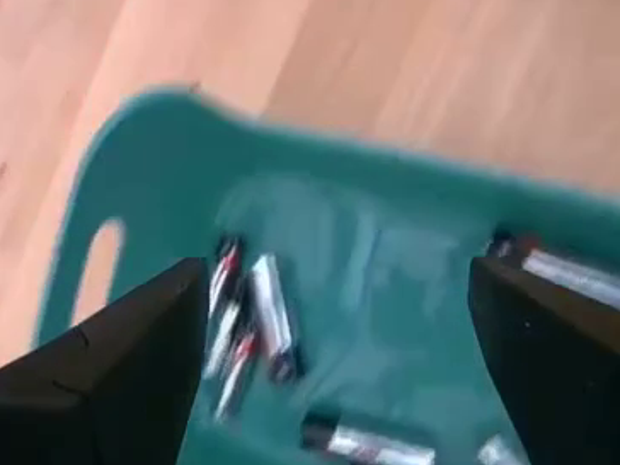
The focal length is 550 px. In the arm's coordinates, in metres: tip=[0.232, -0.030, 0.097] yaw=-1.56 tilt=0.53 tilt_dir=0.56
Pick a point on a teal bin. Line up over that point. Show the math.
Teal bin: at (375, 217)
Going straight down, the gripper lands at: (399, 263)
Error right in the image ≈ -0.010 m
Error up in the image ≈ 0.019 m
Image right, in the arm's axes = (cos(yaw), sin(yaw)) = (cos(-1.56), sin(-1.56)) = (0.011, -1.000)
Image up, in the arm's axes = (-sin(yaw), cos(yaw)) = (1.000, 0.011)
Move = error right × image right + error up × image up = -0.010 × (0.011, -1.000) + 0.019 × (1.000, 0.011) = (0.019, 0.010) m
Target = tip + move = (0.232, -0.030) + (0.019, 0.010) = (0.251, -0.020) m
Length of the move = √(0.019² + 0.010²) = 0.021 m
Lined up before the move (within 0.02 m)? 0.021 ≥ 0.02, so no
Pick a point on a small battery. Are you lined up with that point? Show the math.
Small battery: at (607, 287)
Going straight down, the gripper lands at: (399, 263)
Error right in the image ≈ 0.072 m
Error up in the image ≈ -0.007 m
Image right, in the arm's axes = (cos(yaw), sin(yaw)) = (cos(-1.56), sin(-1.56)) = (0.011, -1.000)
Image up, in the arm's axes = (-sin(yaw), cos(yaw)) = (1.000, 0.011)
Move = error right × image right + error up × image up = 0.072 × (0.011, -1.000) + (-0.007) × (1.000, 0.011) = (-0.006, -0.072) m
Target = tip + move = (0.232, -0.030) + (-0.006, -0.072) = (0.226, -0.102) m
Length of the move = √((-0.006)² + (-0.072)²) = 0.072 m
Lined up (within 0.02 m)? 0.072 ≥ 0.02, so no
